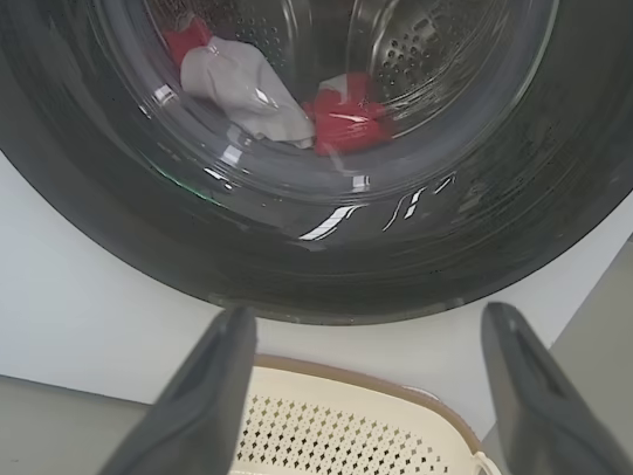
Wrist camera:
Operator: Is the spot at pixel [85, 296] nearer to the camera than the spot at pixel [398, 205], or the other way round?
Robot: The nearer one is the spot at pixel [398, 205].
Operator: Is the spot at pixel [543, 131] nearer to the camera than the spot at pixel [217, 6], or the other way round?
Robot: The nearer one is the spot at pixel [543, 131].
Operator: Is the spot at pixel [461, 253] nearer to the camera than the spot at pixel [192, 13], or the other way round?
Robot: The nearer one is the spot at pixel [461, 253].
